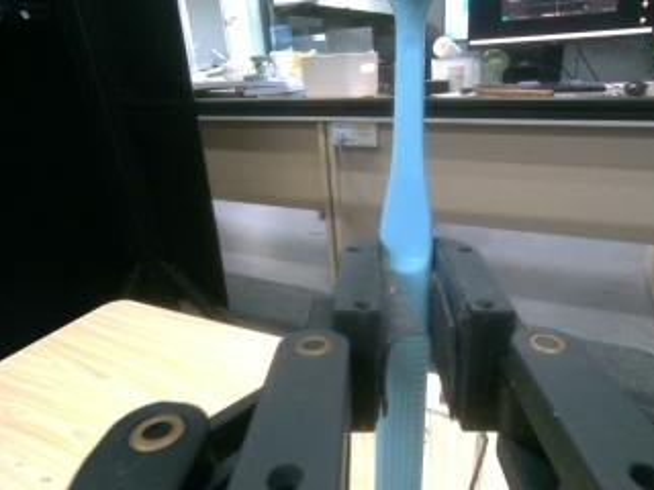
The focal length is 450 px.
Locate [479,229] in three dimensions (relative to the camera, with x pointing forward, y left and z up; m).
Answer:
(2.190, -0.772, 0.078)

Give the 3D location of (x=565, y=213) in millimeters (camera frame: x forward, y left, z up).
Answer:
(1246, -699, 93)

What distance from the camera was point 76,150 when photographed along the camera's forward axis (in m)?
1.273

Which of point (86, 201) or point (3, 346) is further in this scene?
point (86, 201)

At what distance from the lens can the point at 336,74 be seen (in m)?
1.347

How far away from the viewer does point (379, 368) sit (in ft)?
0.251

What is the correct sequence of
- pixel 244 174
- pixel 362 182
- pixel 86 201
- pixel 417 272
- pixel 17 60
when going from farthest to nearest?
pixel 244 174
pixel 362 182
pixel 86 201
pixel 17 60
pixel 417 272

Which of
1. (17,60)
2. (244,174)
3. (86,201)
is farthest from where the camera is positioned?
(244,174)

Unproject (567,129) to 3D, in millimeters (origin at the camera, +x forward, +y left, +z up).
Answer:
(1142, -648, 312)

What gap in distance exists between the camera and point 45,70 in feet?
3.863

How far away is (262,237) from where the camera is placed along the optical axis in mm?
2375

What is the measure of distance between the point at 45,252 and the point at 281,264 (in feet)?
3.272

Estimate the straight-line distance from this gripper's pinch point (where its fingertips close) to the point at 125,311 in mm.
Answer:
493

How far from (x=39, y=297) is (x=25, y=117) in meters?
0.458

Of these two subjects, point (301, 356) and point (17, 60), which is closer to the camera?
point (301, 356)

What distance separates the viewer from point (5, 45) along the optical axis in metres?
1.088

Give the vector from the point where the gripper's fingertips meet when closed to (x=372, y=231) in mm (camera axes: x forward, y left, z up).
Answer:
(1536, -156, 56)

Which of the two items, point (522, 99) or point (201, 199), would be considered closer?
point (522, 99)

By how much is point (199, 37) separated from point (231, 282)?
216.2 centimetres

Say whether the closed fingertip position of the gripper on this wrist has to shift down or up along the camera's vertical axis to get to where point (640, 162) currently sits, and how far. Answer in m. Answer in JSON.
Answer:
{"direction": "up", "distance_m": 0.226}

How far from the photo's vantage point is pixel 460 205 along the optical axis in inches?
53.81

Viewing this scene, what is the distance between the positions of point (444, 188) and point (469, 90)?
297mm

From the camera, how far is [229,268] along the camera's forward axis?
6.840 feet

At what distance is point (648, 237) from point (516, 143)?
465 millimetres

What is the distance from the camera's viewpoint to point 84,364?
0.448 m

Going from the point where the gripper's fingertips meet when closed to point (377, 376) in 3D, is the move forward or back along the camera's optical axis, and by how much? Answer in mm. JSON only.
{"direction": "back", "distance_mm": 35}

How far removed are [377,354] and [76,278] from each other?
1.436 meters
